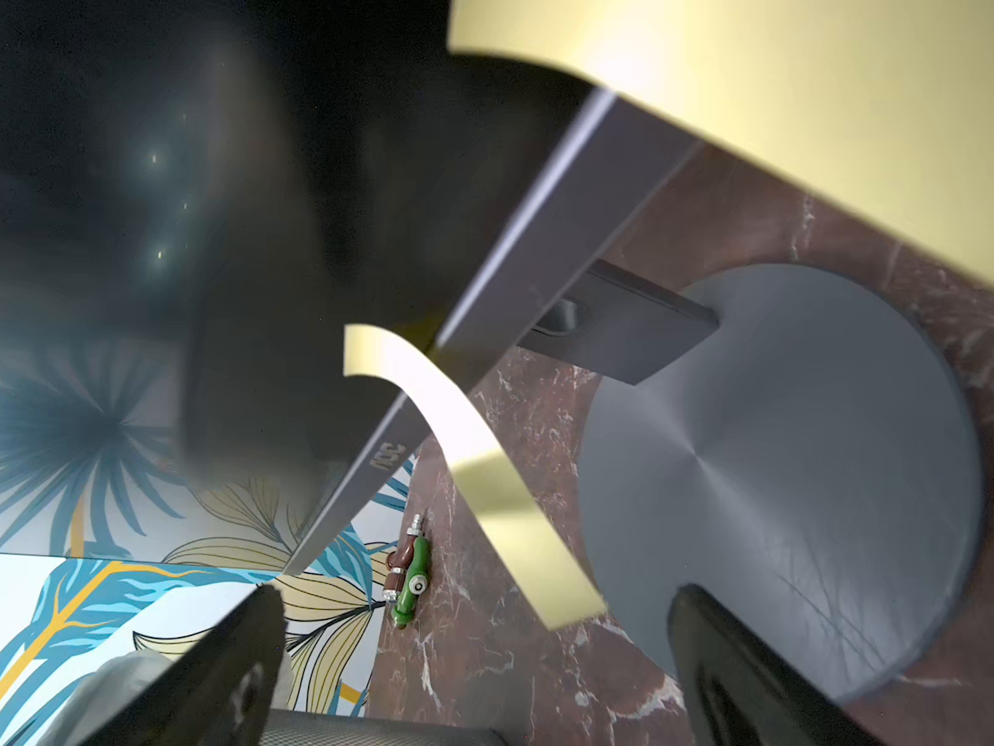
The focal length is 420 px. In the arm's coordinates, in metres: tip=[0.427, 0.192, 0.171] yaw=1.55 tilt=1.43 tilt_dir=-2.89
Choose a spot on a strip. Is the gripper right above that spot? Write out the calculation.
Strip: pixel (541, 563)
Spot straight below the gripper: (863, 681)
Offset right in the picture ≈ 0.022 m, after correcting for the viewing angle (in raw pixels, the point is left of the landing spot)
Offset up in the picture ≈ 0.001 m
Picture right, in the arm's axes = (cos(yaw), sin(yaw)) = (cos(1.55), sin(1.55)) = (0.021, 1.000)
Picture up, in the arm's axes = (-sin(yaw), cos(yaw)) = (-1.000, 0.021)
Move = offset right * picture right + offset up * picture up = 0.022 * (0.021, 1.000) + 0.001 * (-1.000, 0.021) = (-0.001, 0.022) m
New position = tip + move = (0.427, 0.192) + (-0.001, 0.022) = (0.426, 0.214) m
Length of the move = sqrt((-0.001)^2 + 0.022^2) = 0.022 m
Lined up (within 0.02 m)? 0.022 >= 0.02, so no
